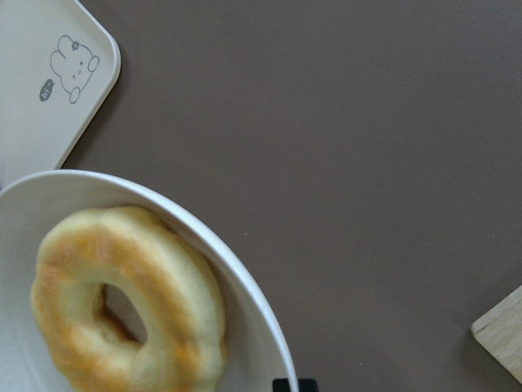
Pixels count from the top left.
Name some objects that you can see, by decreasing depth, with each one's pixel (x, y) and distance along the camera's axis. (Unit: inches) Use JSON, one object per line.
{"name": "white tray", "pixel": [58, 64], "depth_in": 16.2}
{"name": "wooden board", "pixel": [499, 331], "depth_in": 9.8}
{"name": "bread ring", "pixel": [175, 293], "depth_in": 6.7}

